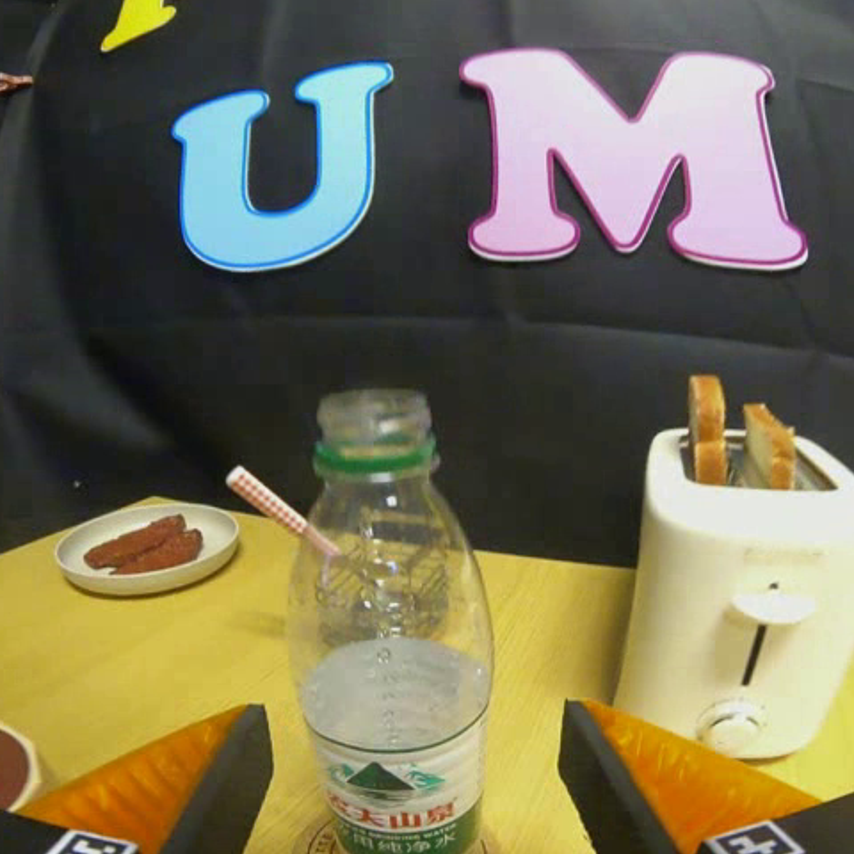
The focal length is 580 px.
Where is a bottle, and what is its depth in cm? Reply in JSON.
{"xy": [394, 652], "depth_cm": 12.7}
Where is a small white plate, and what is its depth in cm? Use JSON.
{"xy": [95, 577], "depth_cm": 46.2}
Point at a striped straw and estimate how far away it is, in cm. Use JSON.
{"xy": [278, 511], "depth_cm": 32.2}
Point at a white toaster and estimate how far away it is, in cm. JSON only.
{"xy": [753, 598], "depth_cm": 20.4}
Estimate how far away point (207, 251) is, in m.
0.651
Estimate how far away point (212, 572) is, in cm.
51.2
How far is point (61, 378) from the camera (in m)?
0.807
